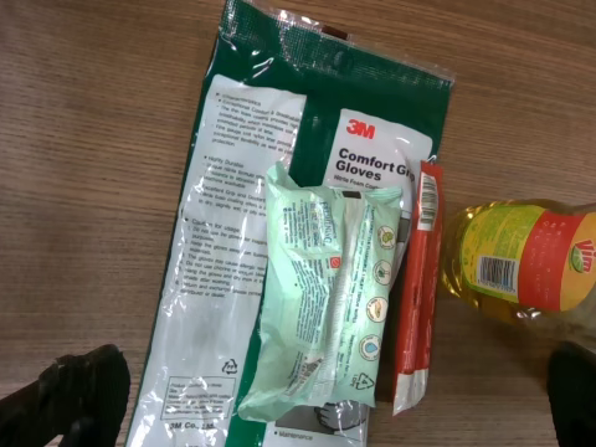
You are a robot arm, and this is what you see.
[request] Would turning the camera to the left make the slim red packet @ (x=416, y=317) drift toward the edge of the frame?
[reply] Yes.
[request] If the slim red packet @ (x=416, y=317) were knocked straight sideways toward the closer of the photo's left and right edges, which edge would it head for, left or right?
[reply] Right.
